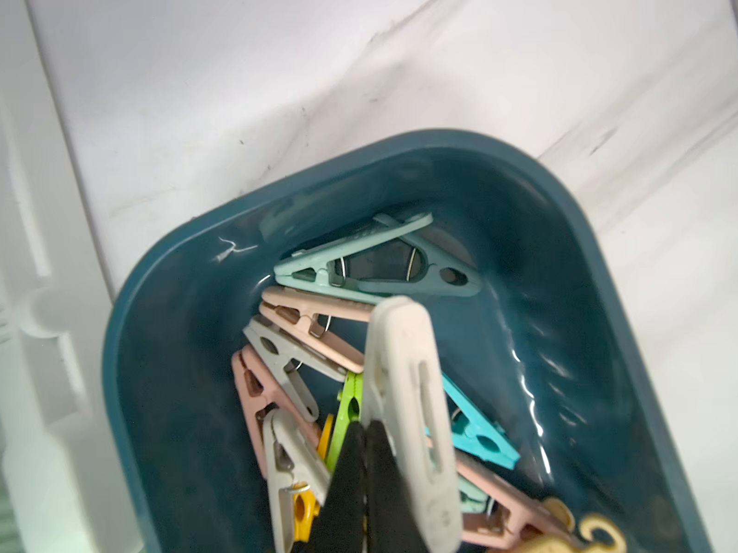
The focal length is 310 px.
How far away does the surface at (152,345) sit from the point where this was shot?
about 115 mm
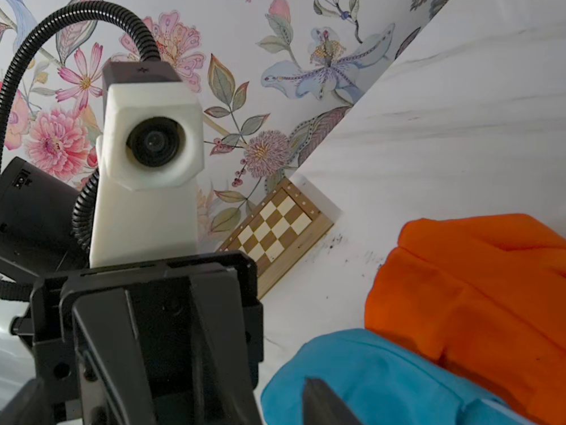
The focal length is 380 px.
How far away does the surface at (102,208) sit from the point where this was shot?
about 133 mm
